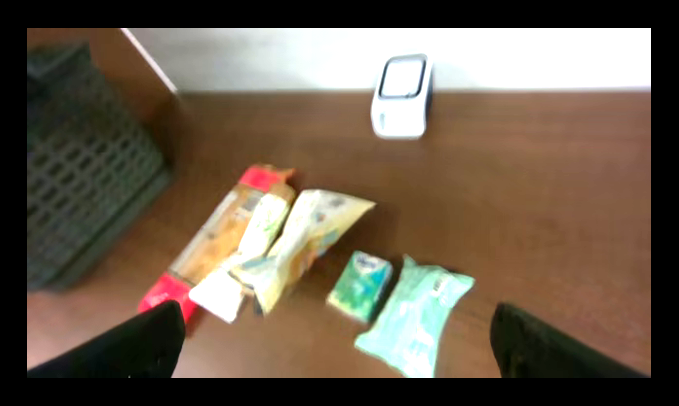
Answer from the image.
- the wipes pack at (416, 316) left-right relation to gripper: right
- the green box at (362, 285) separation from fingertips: 0.29 m
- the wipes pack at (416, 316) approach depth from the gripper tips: 0.17 m
